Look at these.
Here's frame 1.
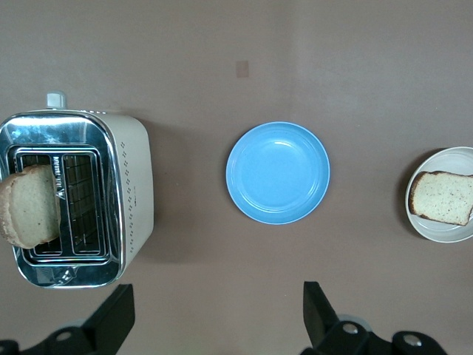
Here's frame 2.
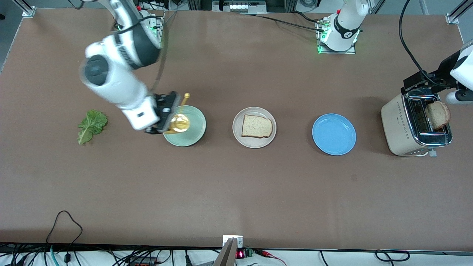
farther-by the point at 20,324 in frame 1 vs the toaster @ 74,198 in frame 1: 21.9 cm
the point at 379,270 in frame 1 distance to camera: 61.7 cm
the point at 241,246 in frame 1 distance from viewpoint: 59.4 cm
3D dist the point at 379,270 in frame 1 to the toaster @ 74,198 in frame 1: 60.2 cm
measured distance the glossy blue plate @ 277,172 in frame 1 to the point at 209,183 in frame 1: 13.5 cm
